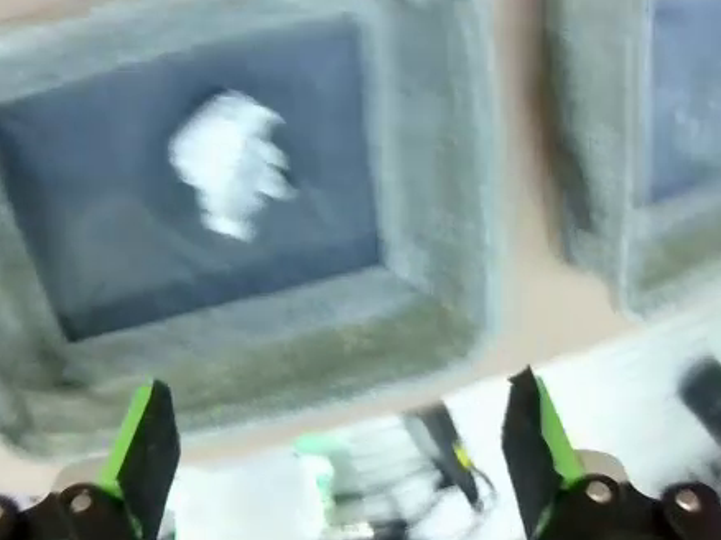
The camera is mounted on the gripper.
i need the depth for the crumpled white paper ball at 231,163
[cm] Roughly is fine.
28 centimetres
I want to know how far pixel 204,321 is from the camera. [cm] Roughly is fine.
36 centimetres
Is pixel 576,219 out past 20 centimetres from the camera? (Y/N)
Y
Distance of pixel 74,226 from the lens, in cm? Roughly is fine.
31 centimetres
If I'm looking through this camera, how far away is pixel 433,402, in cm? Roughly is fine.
44 centimetres
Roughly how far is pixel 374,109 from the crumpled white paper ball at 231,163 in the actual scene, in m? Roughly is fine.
0.09 metres
